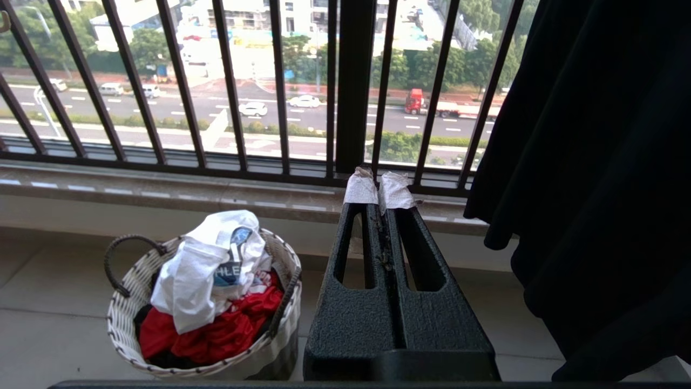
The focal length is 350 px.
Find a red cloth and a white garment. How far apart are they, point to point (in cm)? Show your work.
Red cloth: at (212, 343), depth ≈ 61.7 cm
White garment: at (197, 287), depth ≈ 58.6 cm
Difference in the image plane ≈ 10.9 cm
Depth difference = 61.7 − 58.6 = 3.1 cm
Straight-line distance = √(difference in the image plane² + depth difference²) = √(10.9² + 3.1²) = 11.3 cm
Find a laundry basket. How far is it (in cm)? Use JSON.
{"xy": [265, 362], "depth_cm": 69.0}
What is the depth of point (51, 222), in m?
1.149
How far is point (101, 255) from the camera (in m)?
1.169
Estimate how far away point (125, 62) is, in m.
0.868
